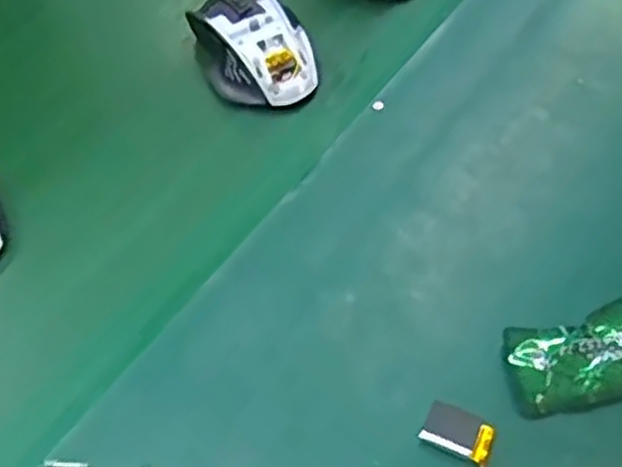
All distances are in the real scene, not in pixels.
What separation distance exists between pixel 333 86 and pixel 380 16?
0.345 feet

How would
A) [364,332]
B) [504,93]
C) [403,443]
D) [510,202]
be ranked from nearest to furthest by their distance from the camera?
[403,443]
[364,332]
[510,202]
[504,93]

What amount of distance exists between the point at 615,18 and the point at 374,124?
0.665 ft

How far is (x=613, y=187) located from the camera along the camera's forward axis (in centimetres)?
47.8

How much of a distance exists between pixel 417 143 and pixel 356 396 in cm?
18.7

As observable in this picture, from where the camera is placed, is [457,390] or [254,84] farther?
[254,84]

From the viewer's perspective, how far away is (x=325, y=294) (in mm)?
438

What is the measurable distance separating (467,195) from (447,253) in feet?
0.15

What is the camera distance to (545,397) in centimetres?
38.8

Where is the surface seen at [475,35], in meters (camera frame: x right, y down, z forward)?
(0.116, -0.140, 0.562)

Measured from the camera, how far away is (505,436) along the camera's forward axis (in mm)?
379

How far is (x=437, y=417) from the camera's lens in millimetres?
381

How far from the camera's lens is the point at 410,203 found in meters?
0.47

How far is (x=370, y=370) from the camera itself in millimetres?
404

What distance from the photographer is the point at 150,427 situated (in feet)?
1.26

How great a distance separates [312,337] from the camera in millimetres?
417

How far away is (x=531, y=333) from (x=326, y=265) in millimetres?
118

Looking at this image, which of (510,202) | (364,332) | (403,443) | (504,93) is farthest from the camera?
(504,93)

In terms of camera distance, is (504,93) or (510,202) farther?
(504,93)

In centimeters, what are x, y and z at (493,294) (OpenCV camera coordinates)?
(9.8, 3.3, 42.4)

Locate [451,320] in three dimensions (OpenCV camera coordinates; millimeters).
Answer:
(75, 46, 419)

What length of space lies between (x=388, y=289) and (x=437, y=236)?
46mm

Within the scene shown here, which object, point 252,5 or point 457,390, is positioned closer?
point 457,390
